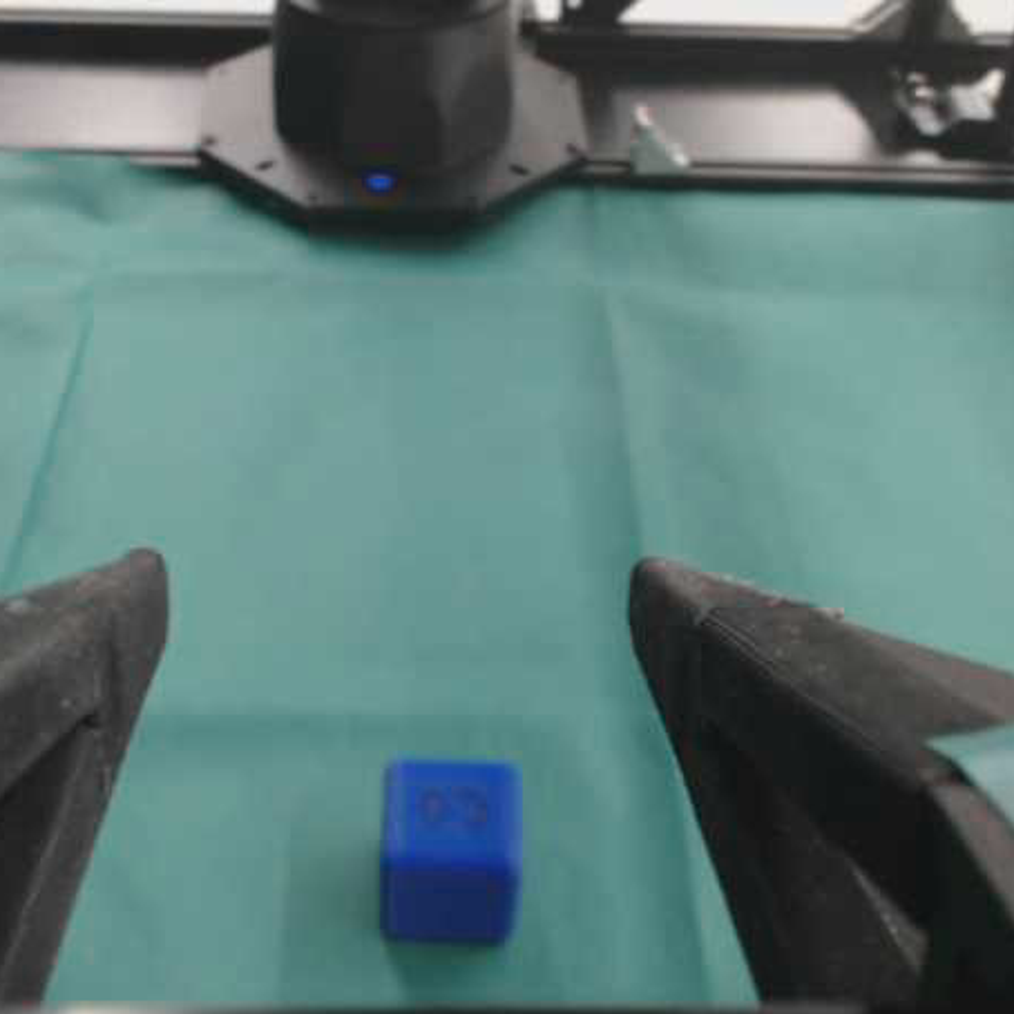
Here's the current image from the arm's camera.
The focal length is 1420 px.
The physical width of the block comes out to 40 mm.
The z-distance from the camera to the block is 400 mm.
